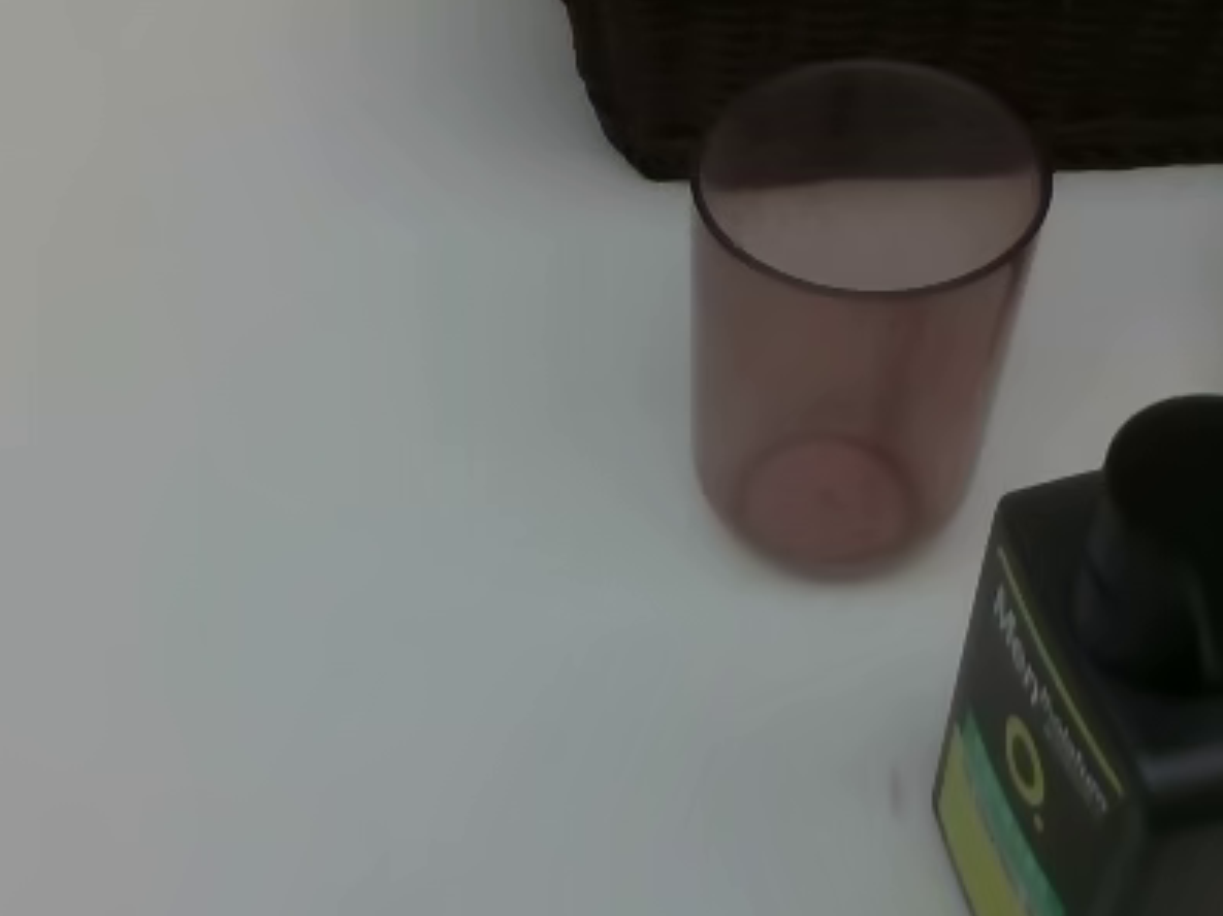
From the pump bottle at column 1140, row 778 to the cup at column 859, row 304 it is 4.2 inches.
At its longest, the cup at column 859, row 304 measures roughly 4.2 inches.
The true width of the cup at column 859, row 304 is 2.4 inches.
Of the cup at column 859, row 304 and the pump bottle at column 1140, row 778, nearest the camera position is the pump bottle.
